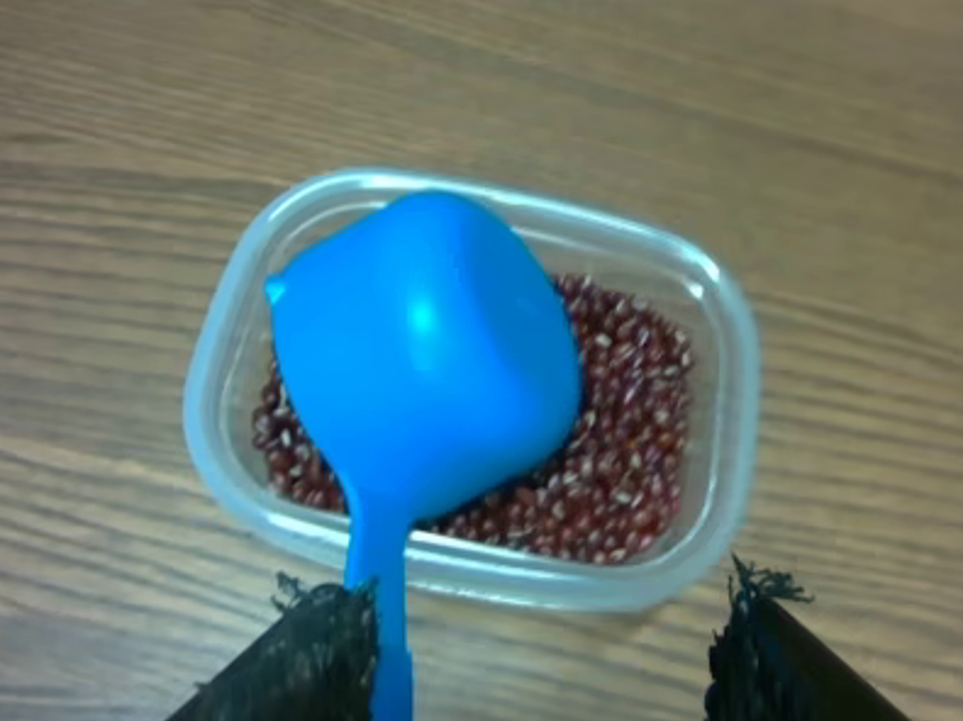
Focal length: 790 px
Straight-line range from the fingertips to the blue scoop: 101 millimeters.
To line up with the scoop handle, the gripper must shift left.
